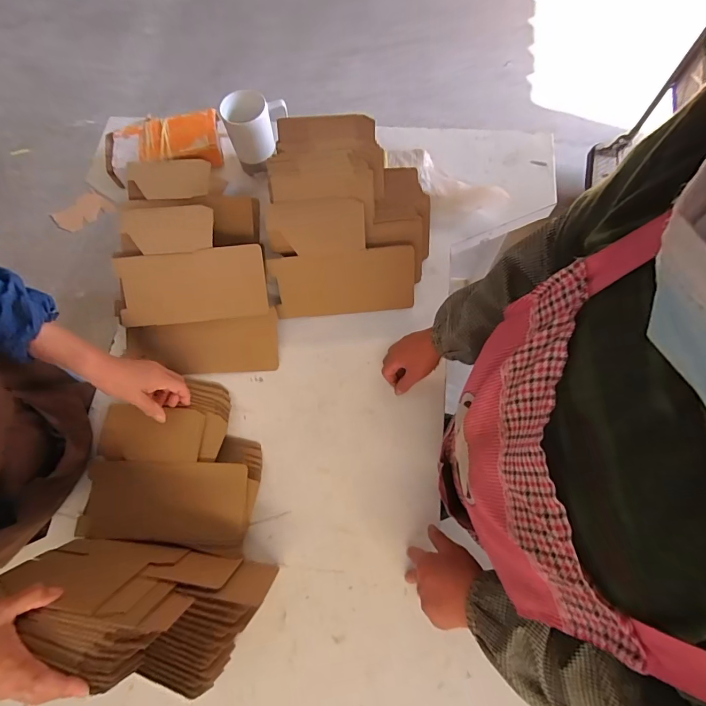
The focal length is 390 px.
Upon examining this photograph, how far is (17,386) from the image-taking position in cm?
53.2

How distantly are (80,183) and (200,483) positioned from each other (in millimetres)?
1984

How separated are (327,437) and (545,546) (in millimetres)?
414

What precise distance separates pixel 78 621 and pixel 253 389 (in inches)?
14.92

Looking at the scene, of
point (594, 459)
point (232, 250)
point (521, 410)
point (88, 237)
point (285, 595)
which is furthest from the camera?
point (88, 237)

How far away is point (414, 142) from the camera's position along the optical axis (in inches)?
34.17

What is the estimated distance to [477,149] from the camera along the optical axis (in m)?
0.859

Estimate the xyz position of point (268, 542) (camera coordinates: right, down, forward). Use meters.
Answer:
(-0.132, 0.290, 0.587)

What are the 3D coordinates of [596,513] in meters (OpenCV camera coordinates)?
(0.144, 0.096, 0.238)

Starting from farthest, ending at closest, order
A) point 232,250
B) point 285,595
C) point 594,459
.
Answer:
1. point 232,250
2. point 285,595
3. point 594,459

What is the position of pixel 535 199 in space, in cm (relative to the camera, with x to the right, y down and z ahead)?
(35.6, -30.1, 80.2)

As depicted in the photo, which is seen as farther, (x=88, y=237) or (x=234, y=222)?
(x=88, y=237)

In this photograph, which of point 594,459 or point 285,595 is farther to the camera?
point 285,595

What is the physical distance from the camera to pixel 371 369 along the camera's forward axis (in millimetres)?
694

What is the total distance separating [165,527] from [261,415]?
219 millimetres

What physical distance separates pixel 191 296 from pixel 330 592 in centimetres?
51.3

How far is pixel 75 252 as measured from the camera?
5.873ft

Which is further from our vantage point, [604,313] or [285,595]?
[285,595]

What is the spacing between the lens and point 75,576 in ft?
1.474

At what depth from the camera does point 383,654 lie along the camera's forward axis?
0.526 meters

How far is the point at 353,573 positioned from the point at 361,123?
73.3 cm

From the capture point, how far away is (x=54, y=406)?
55.5 centimetres

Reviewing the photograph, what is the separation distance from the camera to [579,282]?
0.282m
